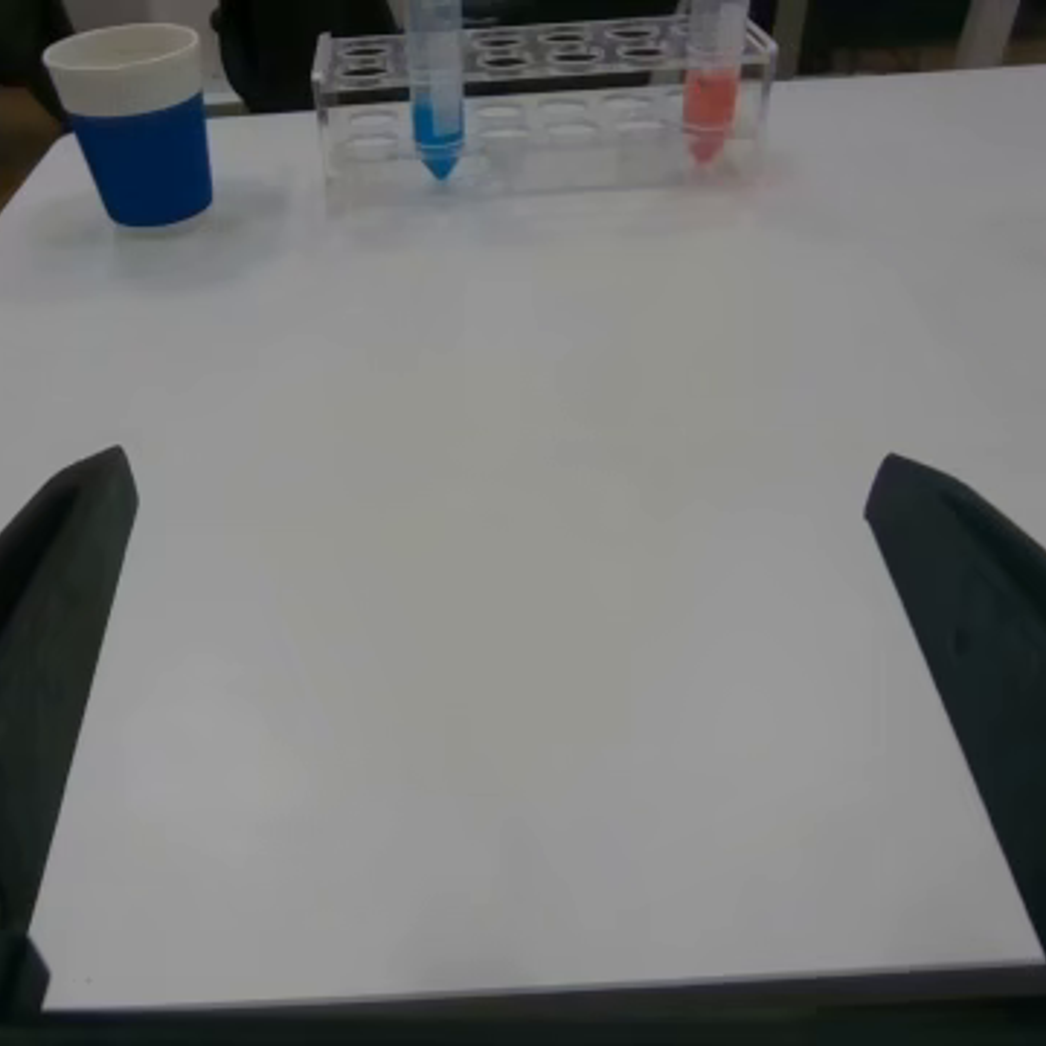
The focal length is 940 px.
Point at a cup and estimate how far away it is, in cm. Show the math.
Pixel: (126, 68)
Edge pixels: (74, 132), (204, 121)
Size in the image = √((204 − 74)² + (132 − 121)²) = 130 px
Physical size ≈ 6.5 cm
Distance = focal length × physical size / size in the image = 940 × 6.5 / 130 = 47.0 cm
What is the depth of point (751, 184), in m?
0.52
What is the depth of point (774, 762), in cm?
25.1
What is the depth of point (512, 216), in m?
0.50
